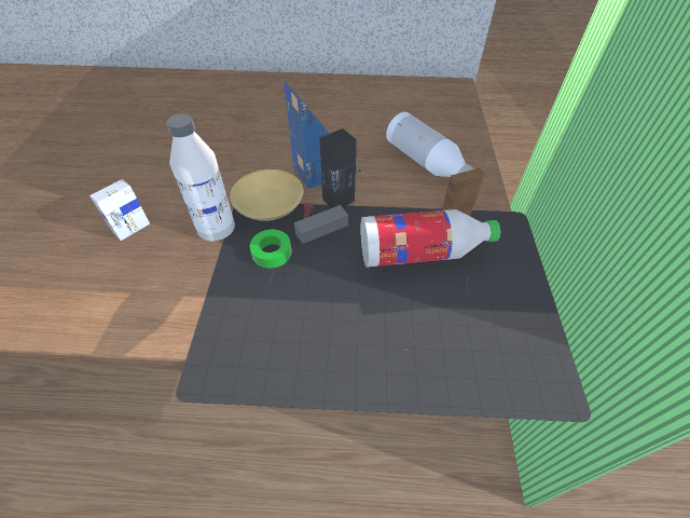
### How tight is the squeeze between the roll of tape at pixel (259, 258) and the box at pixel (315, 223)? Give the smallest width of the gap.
1.7 cm

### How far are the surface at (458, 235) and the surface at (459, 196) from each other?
8.8 cm

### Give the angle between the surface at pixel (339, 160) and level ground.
90 degrees

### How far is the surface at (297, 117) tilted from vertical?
0 degrees

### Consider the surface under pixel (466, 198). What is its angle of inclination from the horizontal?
90 degrees

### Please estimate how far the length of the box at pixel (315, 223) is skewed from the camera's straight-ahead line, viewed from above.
60 degrees

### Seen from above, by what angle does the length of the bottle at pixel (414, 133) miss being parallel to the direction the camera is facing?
37 degrees

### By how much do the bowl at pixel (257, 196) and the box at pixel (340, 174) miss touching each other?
3.0 cm

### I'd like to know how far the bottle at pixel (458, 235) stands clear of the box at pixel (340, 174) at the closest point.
7.2 cm

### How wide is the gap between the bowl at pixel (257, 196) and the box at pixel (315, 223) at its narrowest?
2.1 cm

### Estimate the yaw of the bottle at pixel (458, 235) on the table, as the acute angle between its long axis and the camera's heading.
83 degrees

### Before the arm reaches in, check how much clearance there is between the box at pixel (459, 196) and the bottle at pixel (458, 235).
2.0 cm

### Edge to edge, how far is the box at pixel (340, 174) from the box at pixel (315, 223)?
1.3 cm

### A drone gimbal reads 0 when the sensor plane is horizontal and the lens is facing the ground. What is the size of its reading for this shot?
39 degrees

